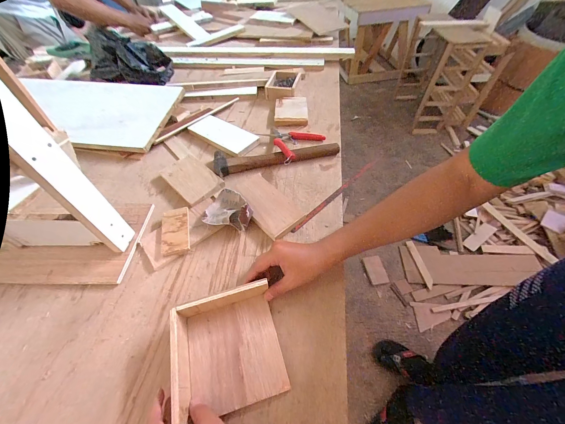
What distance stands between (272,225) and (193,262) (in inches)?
6.29

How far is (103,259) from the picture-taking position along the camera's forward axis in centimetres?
42.9

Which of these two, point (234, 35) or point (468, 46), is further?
point (468, 46)

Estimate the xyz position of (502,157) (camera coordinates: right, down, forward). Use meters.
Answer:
(0.272, -0.068, 0.292)

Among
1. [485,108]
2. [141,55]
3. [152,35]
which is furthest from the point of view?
[485,108]

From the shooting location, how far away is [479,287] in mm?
1088

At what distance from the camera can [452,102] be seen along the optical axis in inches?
65.58

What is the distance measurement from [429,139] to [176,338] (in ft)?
6.769

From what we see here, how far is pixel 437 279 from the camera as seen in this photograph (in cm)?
113.2

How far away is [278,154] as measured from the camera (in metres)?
0.572

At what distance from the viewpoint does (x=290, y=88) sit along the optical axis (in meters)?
0.746

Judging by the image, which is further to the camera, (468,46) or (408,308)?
(468,46)

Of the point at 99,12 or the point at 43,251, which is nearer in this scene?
the point at 43,251

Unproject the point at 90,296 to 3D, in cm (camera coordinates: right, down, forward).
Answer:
(-31.9, 14.2, 39.5)

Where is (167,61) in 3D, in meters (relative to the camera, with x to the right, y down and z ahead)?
(-0.449, -0.588, 0.924)

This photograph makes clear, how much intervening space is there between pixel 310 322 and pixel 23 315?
0.463 m

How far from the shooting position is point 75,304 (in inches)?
15.39

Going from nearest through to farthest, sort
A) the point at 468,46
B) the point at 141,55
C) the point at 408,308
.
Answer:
the point at 141,55
the point at 408,308
the point at 468,46

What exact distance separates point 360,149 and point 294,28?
907 mm

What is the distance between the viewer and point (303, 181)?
1.789ft

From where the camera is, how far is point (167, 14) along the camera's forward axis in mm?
1310

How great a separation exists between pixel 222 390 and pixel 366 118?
218.9cm

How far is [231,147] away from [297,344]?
1.560 feet
